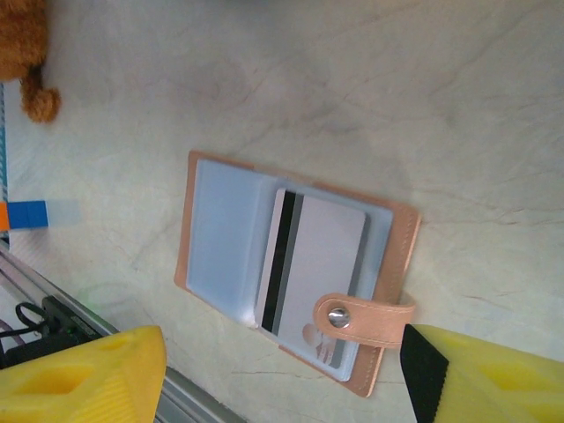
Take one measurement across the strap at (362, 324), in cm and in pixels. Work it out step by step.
True size: about 2.1 cm
Endpoints: (360, 344), (365, 299)
Size in the image = sqrt((365 - 360)^2 + (344 - 299)^2) = 45 px
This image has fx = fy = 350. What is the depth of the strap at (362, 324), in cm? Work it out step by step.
Distance = focal length * true size / size in the image = 350 * 2.1 / 45 = 16.3 cm
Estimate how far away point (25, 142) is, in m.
0.439
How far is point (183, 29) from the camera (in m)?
0.248
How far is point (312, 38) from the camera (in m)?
0.187
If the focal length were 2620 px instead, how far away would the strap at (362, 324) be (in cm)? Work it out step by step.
Distance = focal length * true size / size in the image = 2620 * 2.1 / 45 = 122.3 cm
